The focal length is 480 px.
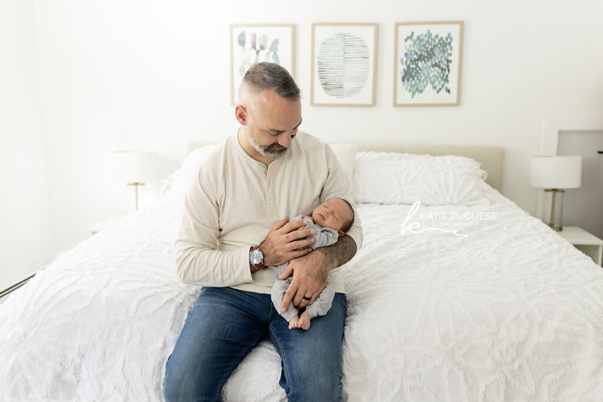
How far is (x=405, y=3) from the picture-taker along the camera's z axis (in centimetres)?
314

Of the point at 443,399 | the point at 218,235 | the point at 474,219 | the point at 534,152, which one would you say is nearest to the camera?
the point at 443,399

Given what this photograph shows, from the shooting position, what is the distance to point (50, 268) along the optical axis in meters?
1.59

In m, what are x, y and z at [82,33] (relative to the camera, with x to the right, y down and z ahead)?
(-1.51, -1.15, 3.32)

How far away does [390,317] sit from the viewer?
1.34 m

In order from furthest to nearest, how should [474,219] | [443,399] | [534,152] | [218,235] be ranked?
[534,152] → [474,219] → [218,235] → [443,399]

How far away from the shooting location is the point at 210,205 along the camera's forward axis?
1.45 metres

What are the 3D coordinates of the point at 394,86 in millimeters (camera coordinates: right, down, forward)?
(624, -768, 3232)

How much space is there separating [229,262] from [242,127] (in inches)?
16.7

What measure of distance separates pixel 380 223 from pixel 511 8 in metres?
1.81

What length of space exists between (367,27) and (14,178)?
2.49m

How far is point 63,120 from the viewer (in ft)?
11.2

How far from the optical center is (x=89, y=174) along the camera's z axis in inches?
138

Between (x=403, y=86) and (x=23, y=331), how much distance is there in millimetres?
2645

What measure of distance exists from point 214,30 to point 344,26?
88cm

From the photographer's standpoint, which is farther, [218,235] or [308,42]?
[308,42]

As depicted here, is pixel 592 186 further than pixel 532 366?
Yes

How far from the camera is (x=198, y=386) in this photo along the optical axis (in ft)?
3.85

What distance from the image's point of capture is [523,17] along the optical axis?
121 inches

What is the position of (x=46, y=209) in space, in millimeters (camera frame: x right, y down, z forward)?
(-1848, 60, 3508)

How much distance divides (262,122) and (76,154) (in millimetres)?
2588

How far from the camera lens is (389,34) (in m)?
3.19
